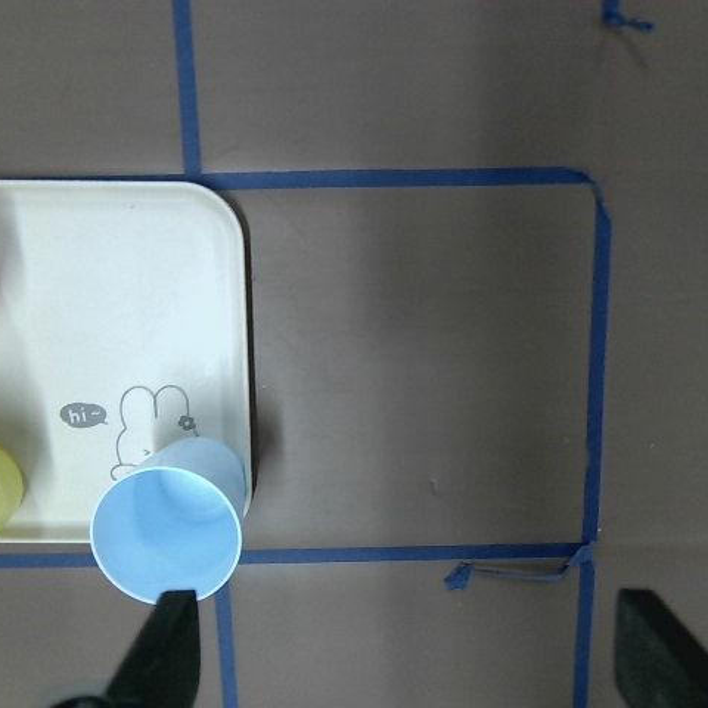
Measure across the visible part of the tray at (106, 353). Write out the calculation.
Physical size ~ 22.3 cm
Edge pixels: (68, 182), (68, 542)
Apparent size = 542 - 182 = 360 px
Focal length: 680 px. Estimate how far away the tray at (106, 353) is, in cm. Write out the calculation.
Distance from the camera = focal length * physical size / apparent size = 680 * 22.3 / 360 = 42.1 cm
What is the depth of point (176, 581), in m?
0.367
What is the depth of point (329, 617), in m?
0.451
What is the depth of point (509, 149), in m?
0.395
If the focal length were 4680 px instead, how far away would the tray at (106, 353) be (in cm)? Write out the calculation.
Distance from the camera = focal length * physical size / apparent size = 4680 * 22.3 / 360 = 289.9 cm
